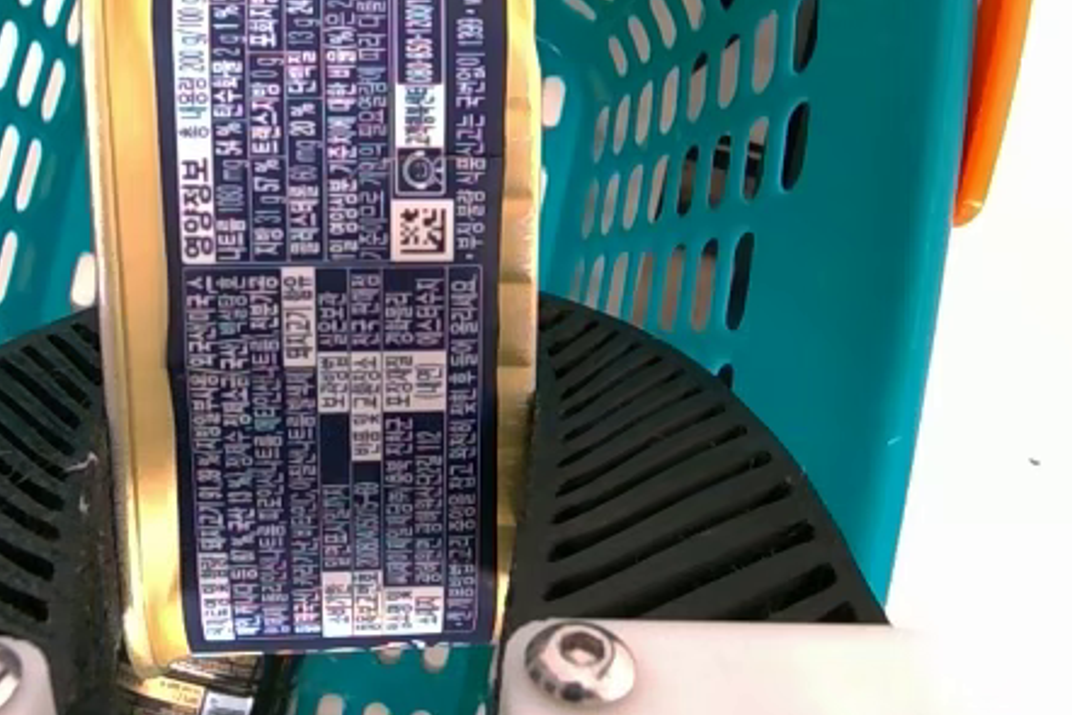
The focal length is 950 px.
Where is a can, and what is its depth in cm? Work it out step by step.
Position in the image: (316, 93)
Opposite edges: (100, 291), (533, 263)
Apparent size = √((533 - 100)² + (291 - 263)²) = 434 px
True size ≈ 4.8 cm
Depth = focal length · true size / apparent size = 950 · 4.8 / 434 = 10.5 cm
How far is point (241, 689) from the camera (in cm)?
29.6
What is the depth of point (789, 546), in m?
0.090
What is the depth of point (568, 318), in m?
0.125
